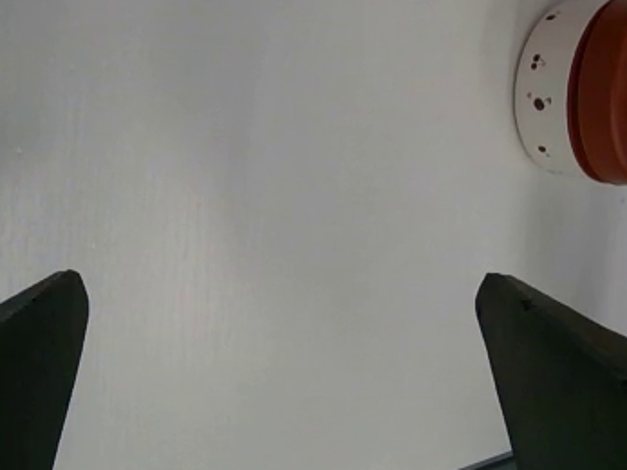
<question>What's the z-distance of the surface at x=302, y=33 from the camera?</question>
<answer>323 mm</answer>
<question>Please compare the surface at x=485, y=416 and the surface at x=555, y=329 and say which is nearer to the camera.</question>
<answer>the surface at x=555, y=329</answer>
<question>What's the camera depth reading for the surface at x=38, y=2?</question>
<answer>246 mm</answer>
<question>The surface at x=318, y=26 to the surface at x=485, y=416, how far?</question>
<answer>295 mm</answer>
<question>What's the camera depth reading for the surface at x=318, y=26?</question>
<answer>328 mm</answer>
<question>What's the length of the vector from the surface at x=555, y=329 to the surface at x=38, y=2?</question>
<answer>215 mm</answer>
